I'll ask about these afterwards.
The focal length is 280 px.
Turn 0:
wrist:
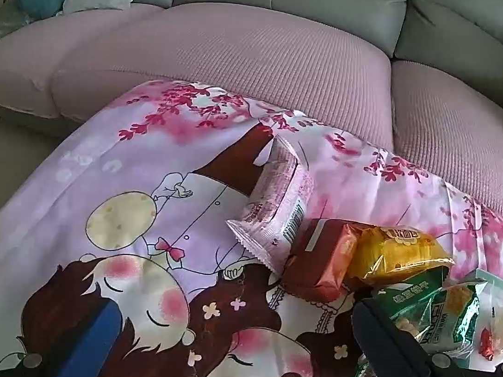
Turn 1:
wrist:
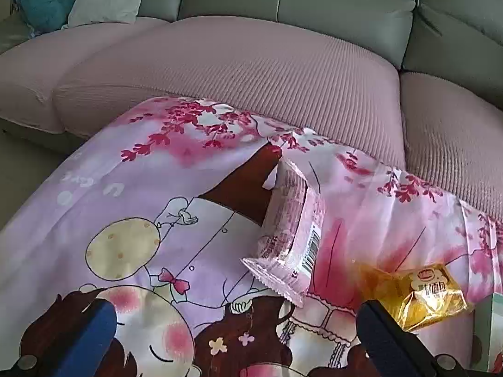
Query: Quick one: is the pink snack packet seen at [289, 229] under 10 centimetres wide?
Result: yes
